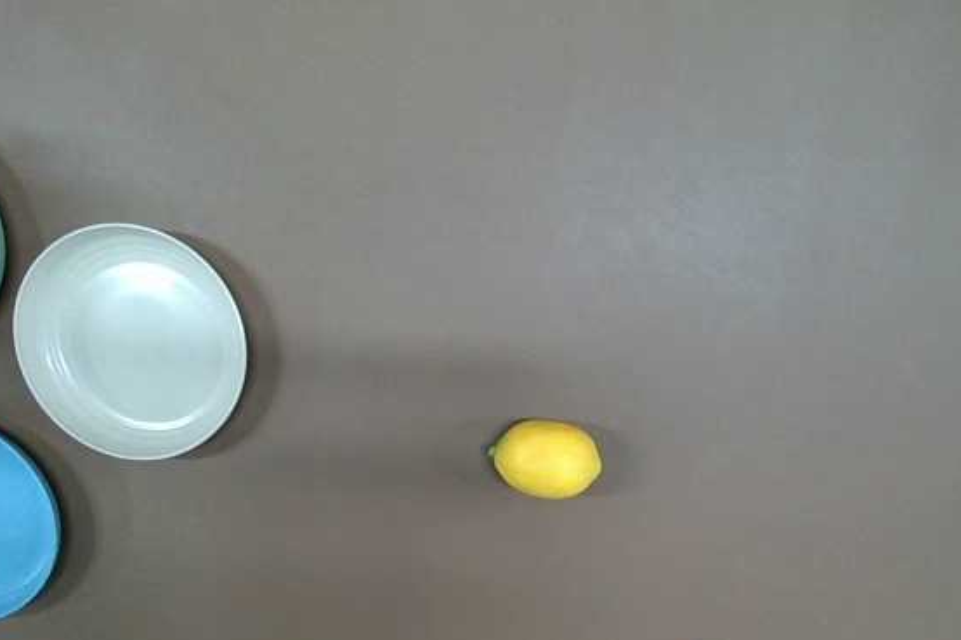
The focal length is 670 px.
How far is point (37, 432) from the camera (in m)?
0.602
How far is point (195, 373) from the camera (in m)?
0.575
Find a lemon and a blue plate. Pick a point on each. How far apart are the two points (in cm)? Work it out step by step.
Lemon: at (545, 458), depth ~ 52.9 cm
Blue plate: at (21, 529), depth ~ 60.8 cm
Offset in the image plane ~ 48.3 cm
Depth offset = 60.8 - 52.9 = 7.9 cm
Distance = sqrt(offset in the image plane**2 + depth offset**2) = sqrt(48.3**2 + 7.9**2) = 48.9 cm
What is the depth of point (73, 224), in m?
0.564
